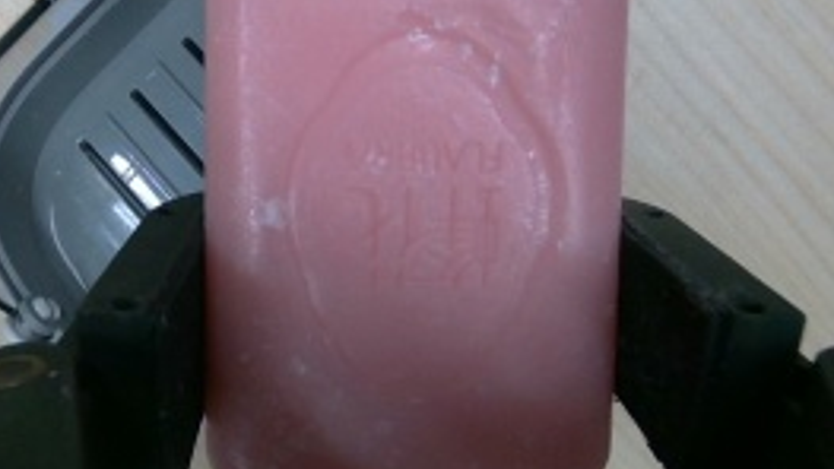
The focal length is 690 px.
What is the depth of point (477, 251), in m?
0.081
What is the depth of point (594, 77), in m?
0.079
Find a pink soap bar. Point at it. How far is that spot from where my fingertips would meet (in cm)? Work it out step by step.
Where the fingertips would meet: pixel (395, 239), depth ≈ 11.2 cm
Pink soap bar: pixel (420, 17), depth ≈ 7.8 cm
Forward = object depth - fingertip depth = 7.8 - 11.2 = -3.4 cm
Right of the fingertips ≈ 0.0 cm
Down from the fingertips ≈ -2.7 cm
Distance = √(forward² + right² + down²) = √((-3.4)² + 0.0² + (-2.7)²) = 4.3 cm
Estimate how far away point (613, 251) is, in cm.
8.4
